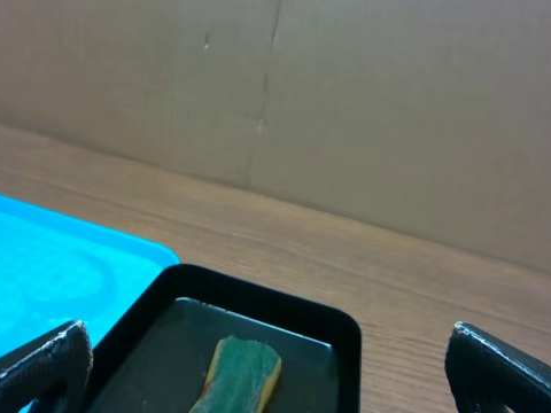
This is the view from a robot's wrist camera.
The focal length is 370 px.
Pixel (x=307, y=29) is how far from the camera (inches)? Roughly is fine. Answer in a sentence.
Pixel (x=307, y=29) lies at roughly 21 inches from the camera.
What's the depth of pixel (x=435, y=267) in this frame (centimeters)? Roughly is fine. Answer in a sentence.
Pixel (x=435, y=267) is at a depth of 54 centimeters.
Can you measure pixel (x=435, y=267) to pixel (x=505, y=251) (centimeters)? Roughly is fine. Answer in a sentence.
The distance separating pixel (x=435, y=267) and pixel (x=505, y=251) is roughly 16 centimeters.
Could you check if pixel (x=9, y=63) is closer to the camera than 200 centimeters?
yes
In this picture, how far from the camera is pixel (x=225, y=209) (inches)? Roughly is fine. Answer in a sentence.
From where the picture was taken, pixel (x=225, y=209) is about 22 inches away.
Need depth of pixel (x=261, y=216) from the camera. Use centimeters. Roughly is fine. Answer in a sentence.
The depth of pixel (x=261, y=216) is 57 centimeters.
